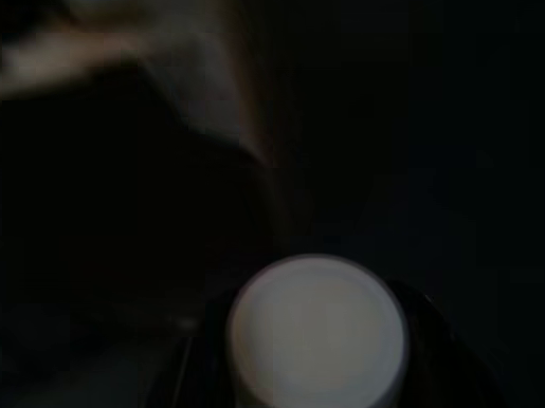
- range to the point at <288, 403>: 6.9 cm.
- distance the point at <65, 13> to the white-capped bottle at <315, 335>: 85.4 cm.
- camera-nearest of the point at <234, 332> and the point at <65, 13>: The point at <234, 332>.
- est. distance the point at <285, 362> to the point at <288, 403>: 0.6 cm.
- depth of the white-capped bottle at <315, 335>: 7.5 cm.
